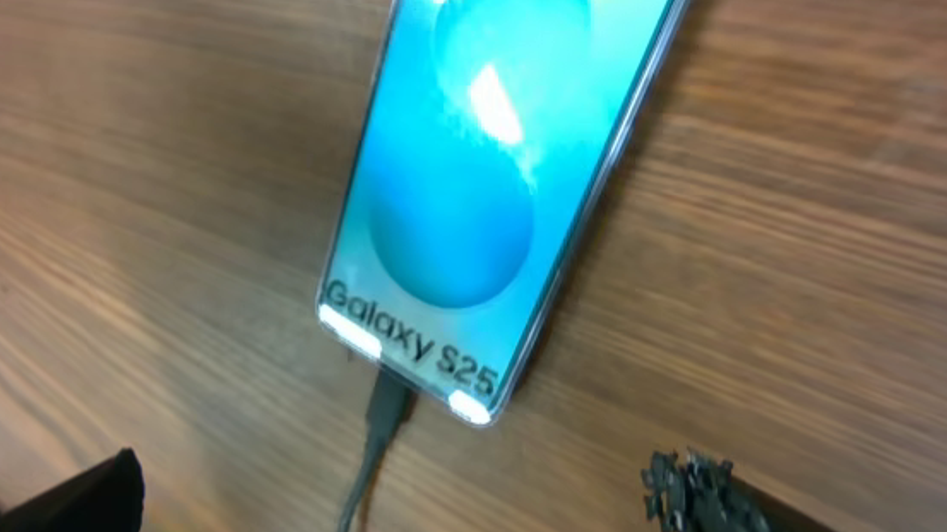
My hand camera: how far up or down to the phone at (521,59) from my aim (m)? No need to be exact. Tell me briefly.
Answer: Should be 0.06 m up.
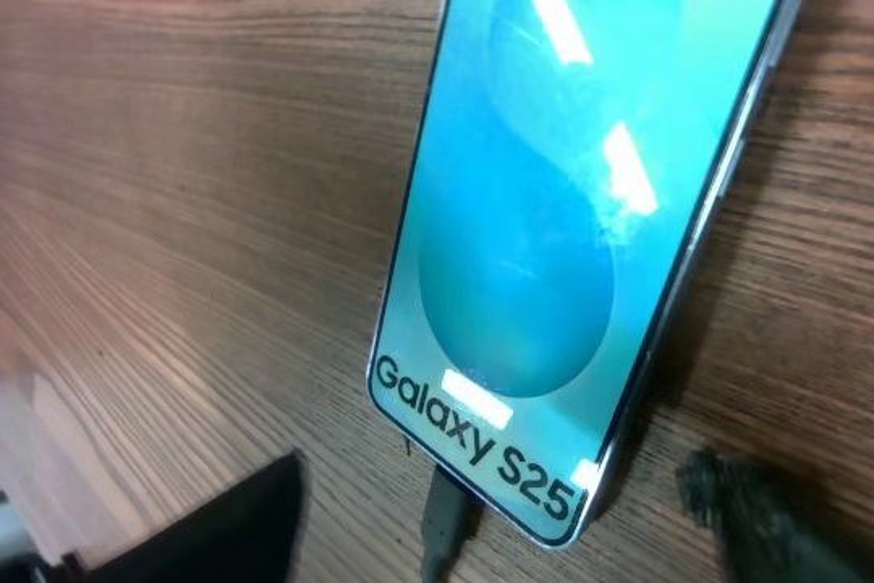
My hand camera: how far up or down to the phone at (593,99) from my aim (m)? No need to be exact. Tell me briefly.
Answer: Should be 0.06 m up.
